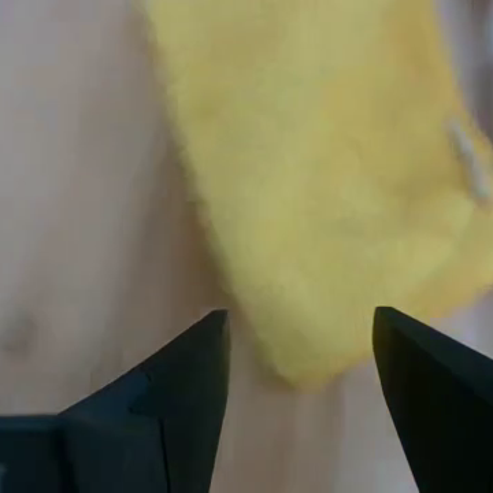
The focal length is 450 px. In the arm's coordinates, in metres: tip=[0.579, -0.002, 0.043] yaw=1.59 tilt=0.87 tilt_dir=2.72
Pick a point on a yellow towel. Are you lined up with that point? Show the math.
Yellow towel: at (351, 219)
Going straight down, the gripper lands at: (240, 353)
Gap right in the picture ≈ 0.032 m
Gap up in the picture ≈ 0.045 m
Picture right, in the arm's axes = (cos(yaw), sin(yaw)) = (cos(1.59), sin(1.59)) = (-0.019, 1.000)
Picture up, in the arm's axes = (-sin(yaw), cos(yaw)) = (-1.000, -0.019)
Move = gap right × picture right + gap up × picture up = 0.032 × (-0.019, 1.000) + 0.045 × (-1.000, -0.019) = (-0.046, 0.031) m
Target = tip + move = (0.579, -0.002) + (-0.046, 0.031) = (0.533, 0.029) m
Length of the move = √((-0.046)² + 0.031²) = 0.055 m
Lined up (within 0.02 m)? 0.055 ≥ 0.02, so no
